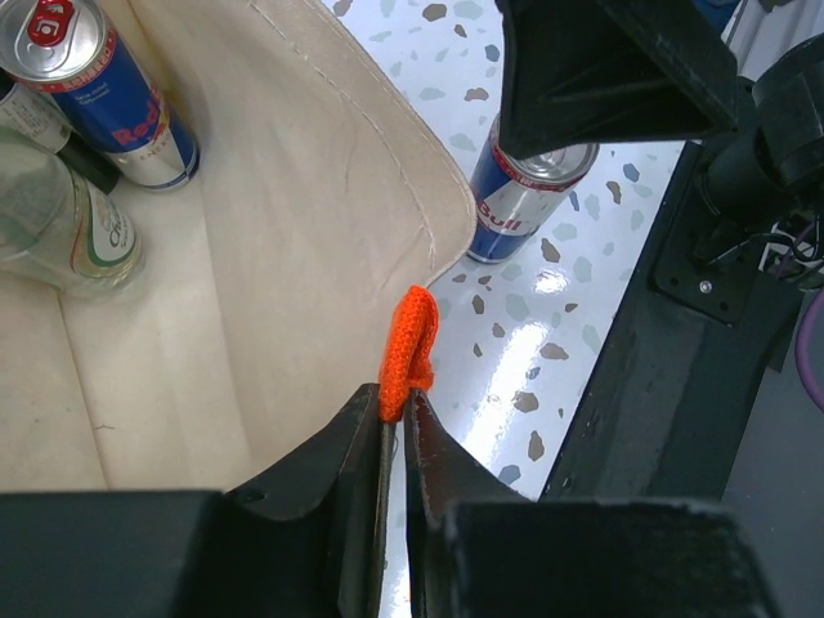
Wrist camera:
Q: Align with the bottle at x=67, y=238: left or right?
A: Left
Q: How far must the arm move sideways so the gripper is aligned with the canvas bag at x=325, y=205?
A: Left 35 mm
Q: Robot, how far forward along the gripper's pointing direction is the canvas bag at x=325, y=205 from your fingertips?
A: 110 mm
